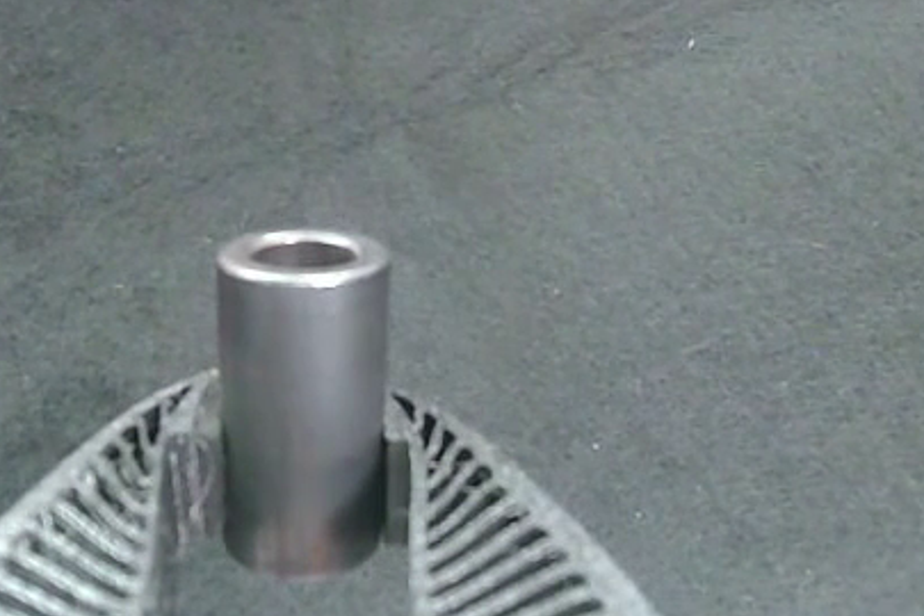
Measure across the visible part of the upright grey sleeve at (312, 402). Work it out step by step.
True size ≈ 1.8 cm
Endpoints: (222, 402), (386, 402)
Size in the image = 386 − 222 = 164 px
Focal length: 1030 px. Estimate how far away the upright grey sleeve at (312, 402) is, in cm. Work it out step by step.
Depth = focal length × true size / size in the image = 1030 × 1.8 / 164 = 11.3 cm
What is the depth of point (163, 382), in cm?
19.5
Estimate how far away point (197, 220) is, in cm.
21.3
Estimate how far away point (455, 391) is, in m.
0.191
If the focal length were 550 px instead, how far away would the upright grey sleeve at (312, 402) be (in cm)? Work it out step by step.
Depth = focal length × true size / size in the image = 550 × 1.8 / 164 = 6.0 cm
